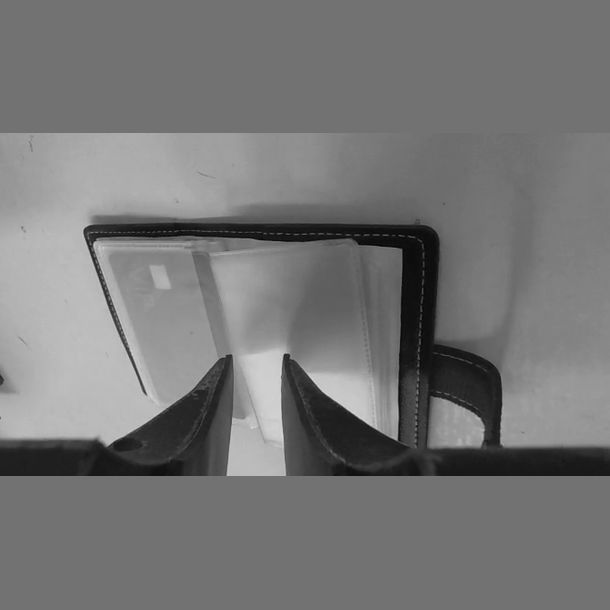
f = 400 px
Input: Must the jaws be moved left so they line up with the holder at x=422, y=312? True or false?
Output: false
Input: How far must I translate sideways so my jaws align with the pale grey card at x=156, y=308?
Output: 46 mm to the left
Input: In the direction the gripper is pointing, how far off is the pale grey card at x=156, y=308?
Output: 39 mm
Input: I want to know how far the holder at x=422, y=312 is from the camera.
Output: 124 mm
